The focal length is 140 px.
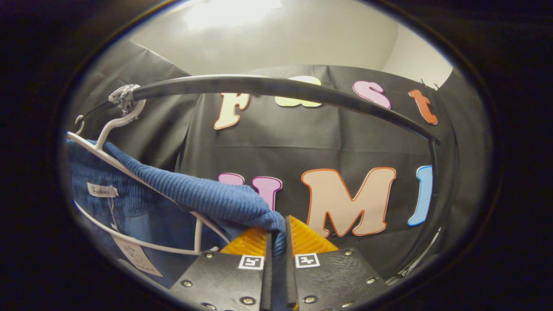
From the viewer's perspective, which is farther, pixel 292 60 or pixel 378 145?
pixel 292 60

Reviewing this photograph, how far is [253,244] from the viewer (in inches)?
3.44

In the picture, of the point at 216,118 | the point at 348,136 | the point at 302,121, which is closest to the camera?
the point at 348,136

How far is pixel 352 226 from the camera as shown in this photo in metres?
0.38

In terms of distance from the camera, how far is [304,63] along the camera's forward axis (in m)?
0.73

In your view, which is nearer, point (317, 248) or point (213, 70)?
point (317, 248)

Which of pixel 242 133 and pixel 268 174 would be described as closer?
pixel 268 174

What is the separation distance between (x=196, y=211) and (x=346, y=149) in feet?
1.61

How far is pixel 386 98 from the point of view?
0.50m

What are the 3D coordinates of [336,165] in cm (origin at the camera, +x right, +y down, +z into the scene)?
(20.9, 3.8, 44.8)

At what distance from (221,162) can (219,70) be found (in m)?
0.98

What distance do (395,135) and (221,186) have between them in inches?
26.26

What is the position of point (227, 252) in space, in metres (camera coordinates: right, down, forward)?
(-0.036, 0.080, 0.074)

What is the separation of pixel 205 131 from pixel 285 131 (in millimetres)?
459

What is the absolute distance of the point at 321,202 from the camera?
0.42 metres

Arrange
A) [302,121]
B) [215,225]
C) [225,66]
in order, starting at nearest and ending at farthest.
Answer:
[215,225] → [302,121] → [225,66]

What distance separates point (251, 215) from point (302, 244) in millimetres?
51

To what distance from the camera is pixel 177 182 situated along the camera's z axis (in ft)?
0.33

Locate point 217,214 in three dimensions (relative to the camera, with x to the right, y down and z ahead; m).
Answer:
(-0.051, 0.057, 0.102)

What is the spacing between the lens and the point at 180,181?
0.336ft

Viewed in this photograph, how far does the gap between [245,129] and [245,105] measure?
167 millimetres

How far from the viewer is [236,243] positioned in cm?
8.7

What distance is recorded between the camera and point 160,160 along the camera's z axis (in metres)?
0.54
